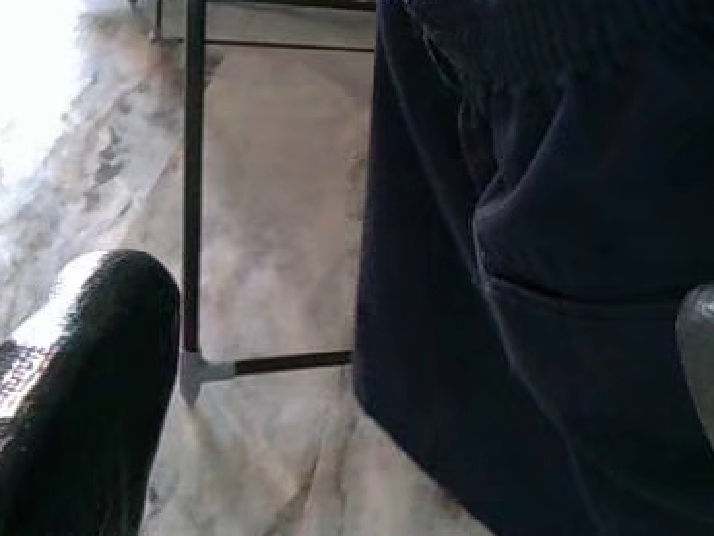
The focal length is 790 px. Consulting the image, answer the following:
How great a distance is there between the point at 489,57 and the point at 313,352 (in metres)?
0.70

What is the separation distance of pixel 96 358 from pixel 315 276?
2.991ft

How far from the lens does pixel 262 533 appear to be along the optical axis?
0.78 metres

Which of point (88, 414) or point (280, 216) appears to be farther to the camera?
point (280, 216)

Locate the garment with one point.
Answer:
(689,173)

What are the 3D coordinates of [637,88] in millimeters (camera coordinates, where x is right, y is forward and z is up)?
(60, 166, 38)

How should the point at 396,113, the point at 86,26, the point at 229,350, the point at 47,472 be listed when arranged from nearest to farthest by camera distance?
the point at 47,472, the point at 396,113, the point at 229,350, the point at 86,26

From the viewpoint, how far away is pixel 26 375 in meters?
0.07

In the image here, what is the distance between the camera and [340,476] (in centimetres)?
83.0

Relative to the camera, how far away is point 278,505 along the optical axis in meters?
0.80

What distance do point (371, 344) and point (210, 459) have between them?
471 millimetres

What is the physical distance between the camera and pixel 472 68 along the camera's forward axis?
0.20m

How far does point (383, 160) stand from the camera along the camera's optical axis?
0.32 metres

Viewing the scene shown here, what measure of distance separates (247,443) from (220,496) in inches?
2.50

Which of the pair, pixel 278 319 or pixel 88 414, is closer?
pixel 88 414

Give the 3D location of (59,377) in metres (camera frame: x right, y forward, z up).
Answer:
(-0.026, 0.070, -0.010)

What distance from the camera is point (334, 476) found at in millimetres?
828

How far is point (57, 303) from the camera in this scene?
0.266 ft
